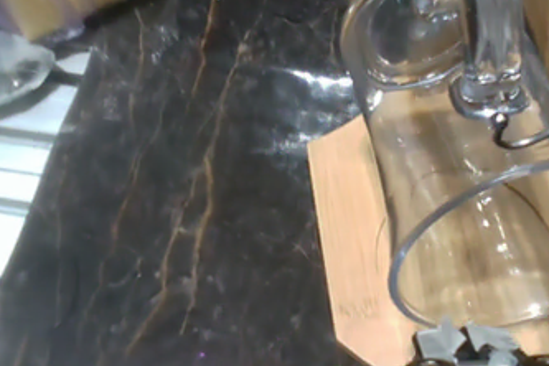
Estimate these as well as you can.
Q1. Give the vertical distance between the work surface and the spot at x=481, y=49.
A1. 19.2 cm

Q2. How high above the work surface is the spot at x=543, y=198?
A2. 2.2 cm

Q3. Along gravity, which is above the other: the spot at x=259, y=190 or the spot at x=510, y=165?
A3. the spot at x=510, y=165

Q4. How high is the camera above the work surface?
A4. 36.9 cm

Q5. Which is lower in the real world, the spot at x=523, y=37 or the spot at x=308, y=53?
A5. the spot at x=308, y=53

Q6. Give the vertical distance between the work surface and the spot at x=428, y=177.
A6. 16.5 cm

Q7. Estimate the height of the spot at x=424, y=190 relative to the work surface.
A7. 16.4 cm

